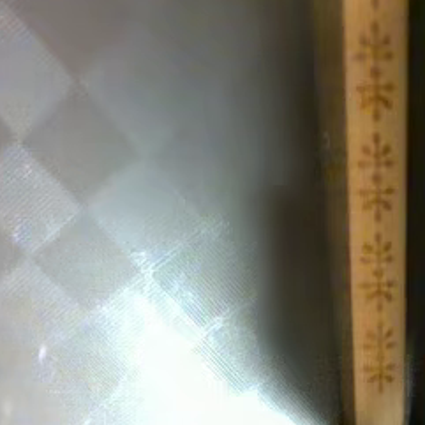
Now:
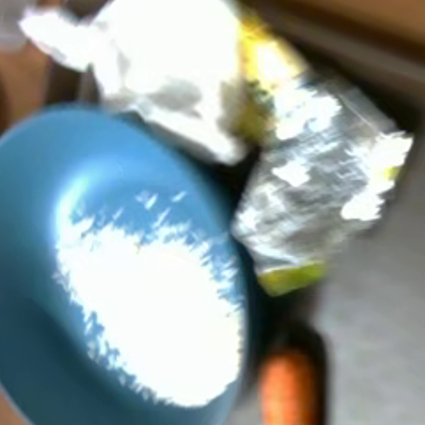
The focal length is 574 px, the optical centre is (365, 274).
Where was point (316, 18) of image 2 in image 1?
out of view
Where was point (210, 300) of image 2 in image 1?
out of view
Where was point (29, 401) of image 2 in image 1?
out of view
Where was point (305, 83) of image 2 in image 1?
out of view
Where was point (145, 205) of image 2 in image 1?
out of view
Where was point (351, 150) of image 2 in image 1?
out of view
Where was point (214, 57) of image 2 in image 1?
out of view
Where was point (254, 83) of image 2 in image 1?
out of view
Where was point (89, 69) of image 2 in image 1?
out of view
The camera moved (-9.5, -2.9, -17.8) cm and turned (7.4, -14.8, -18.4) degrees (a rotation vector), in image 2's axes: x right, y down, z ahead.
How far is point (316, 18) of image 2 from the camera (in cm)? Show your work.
Same point in image 1: out of view, so can't triangulate
Estimated depth: about 28.5 cm
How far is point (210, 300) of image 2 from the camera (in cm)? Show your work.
Same point in image 1: out of view, so can't triangulate
Estimated depth: about 33.1 cm
